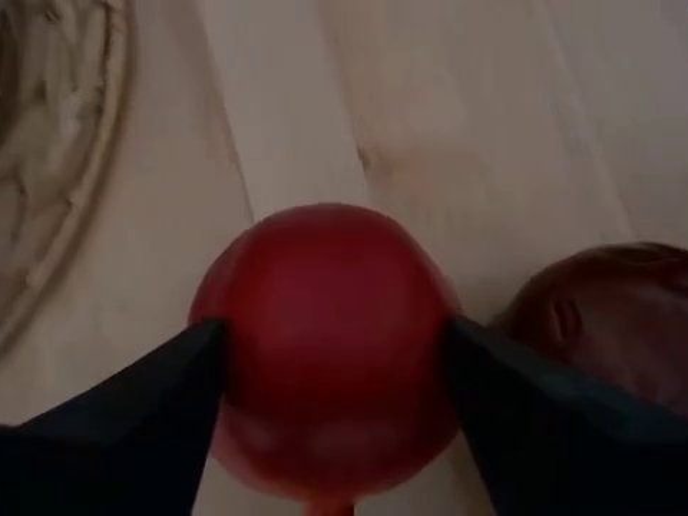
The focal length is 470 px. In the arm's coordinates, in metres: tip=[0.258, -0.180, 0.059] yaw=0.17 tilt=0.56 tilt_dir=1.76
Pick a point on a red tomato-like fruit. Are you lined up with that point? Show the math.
Red tomato-like fruit: pixel (326, 287)
Going straight down, the gripper lands at: (341, 343)
Error right in the picture ≈ -0.004 m
Error up in the picture ≈ 0.011 m
Picture right, in the arm's axes = (cos(yaw), sin(yaw)) = (cos(0.17), sin(0.17)) = (0.986, 0.169)
Picture up, in the arm's axes = (-sin(yaw), cos(yaw)) = (-0.169, 0.986)
Move = error right × picture right + error up × picture up = -0.004 × (0.986, 0.169) + 0.011 × (-0.169, 0.986) = (-0.006, 0.010) m
Goal = tip + move = (0.258, -0.180) + (-0.006, 0.010) = (0.252, -0.170) m
Length of the move = √((-0.006)² + 0.010²) = 0.012 m
Lined up (within 0.02 m)? 0.012 < 0.02, so yes
